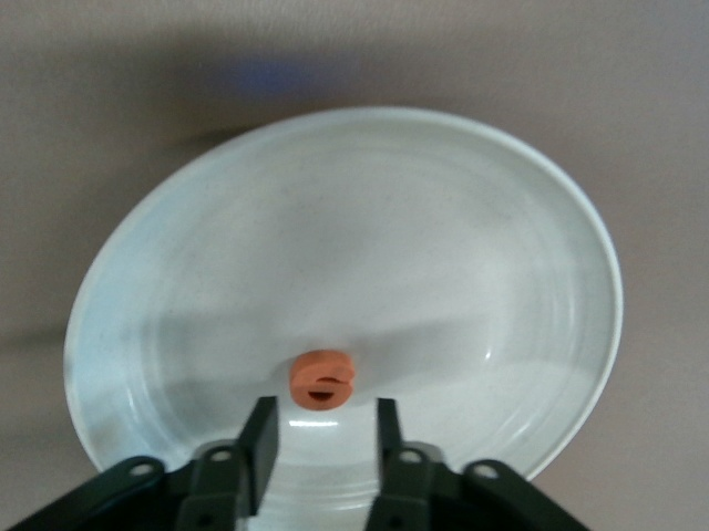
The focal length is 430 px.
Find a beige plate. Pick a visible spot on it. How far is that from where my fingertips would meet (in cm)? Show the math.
Where the fingertips would meet: pixel (329, 423), depth ≈ 16.4 cm
Beige plate: pixel (443, 245), depth ≈ 15.9 cm
Forward = object depth - fingertip depth = 15.9 - 16.4 = -0.5 cm
Right of the fingertips ≈ 4.3 cm
Down from the fingertips ≈ -6.8 cm
Total distance = sqrt(forward^2 + right^2 + down^2) = sqrt((-0.5)^2 + 4.3^2 + (-6.8)^2) = 8.1 cm
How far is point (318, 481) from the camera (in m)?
0.200
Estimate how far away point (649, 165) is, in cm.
16.2
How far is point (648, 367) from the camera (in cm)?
21.0
